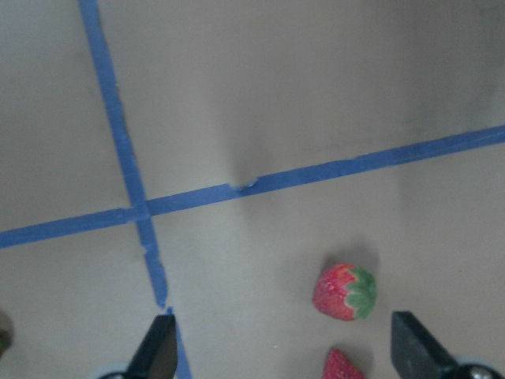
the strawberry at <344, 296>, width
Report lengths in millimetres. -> roughly 31 mm
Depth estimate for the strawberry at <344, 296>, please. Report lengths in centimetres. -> 19.4 cm.
